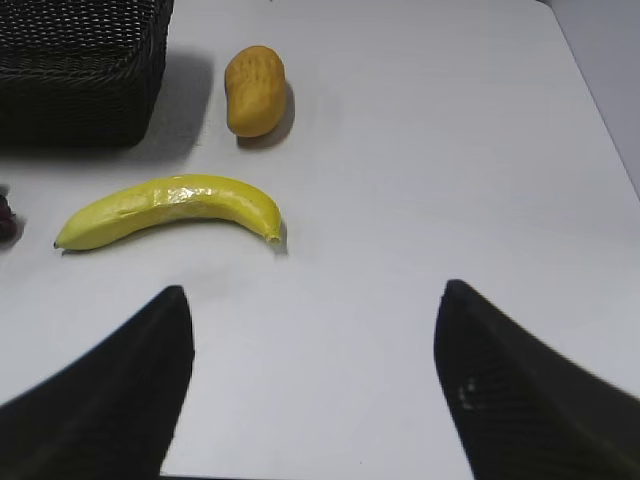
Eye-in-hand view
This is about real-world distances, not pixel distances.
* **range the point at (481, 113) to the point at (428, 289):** 22.2 centimetres.
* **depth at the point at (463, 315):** 10.2 centimetres.
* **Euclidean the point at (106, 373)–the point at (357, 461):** 26.4 centimetres.
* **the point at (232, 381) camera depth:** 33.6 centimetres.
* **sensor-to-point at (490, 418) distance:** 9.2 centimetres.
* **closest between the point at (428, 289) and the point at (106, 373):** The point at (106, 373).
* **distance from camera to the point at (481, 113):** 50.6 centimetres.
